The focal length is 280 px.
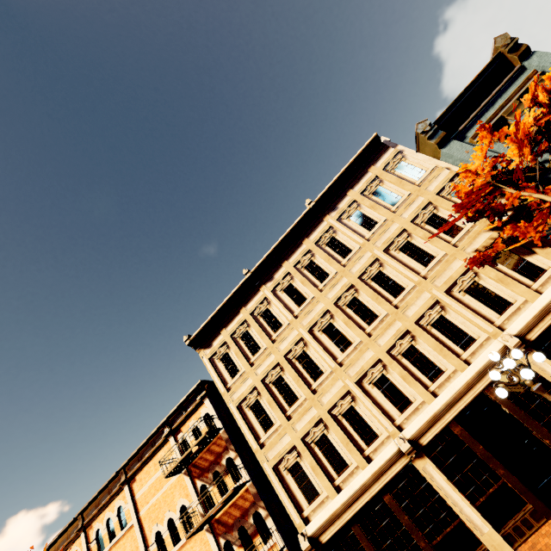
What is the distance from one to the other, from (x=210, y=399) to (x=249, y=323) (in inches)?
195

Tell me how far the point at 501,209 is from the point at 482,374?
548cm

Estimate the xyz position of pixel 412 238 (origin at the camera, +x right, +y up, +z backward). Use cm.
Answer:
(606, 161, -1216)

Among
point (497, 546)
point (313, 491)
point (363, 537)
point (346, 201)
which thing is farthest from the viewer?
point (346, 201)

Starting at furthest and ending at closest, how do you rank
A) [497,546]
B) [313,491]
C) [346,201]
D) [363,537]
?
1. [346,201]
2. [313,491]
3. [363,537]
4. [497,546]

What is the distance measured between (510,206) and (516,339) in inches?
171

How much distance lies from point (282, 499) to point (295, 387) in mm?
4147

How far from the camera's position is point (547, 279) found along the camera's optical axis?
9578mm

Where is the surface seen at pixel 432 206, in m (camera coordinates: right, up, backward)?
(6.93, 3.06, -12.15)

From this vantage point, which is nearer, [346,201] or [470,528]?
[470,528]

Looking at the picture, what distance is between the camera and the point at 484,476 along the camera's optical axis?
860 cm

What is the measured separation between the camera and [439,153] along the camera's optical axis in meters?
12.5

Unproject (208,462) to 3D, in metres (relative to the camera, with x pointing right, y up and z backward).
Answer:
(-3.40, -9.54, -14.03)

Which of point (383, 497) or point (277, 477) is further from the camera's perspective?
point (277, 477)

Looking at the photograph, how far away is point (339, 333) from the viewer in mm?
12273

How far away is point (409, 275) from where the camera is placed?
11555mm

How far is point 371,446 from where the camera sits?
33.6 ft

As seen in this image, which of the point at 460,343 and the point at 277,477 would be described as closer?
the point at 460,343

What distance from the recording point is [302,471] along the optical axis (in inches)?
437

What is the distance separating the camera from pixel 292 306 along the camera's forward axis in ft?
45.3

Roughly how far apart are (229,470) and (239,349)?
18.9 feet

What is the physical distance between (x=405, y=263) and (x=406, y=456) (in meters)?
7.32

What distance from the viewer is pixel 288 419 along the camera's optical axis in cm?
1202
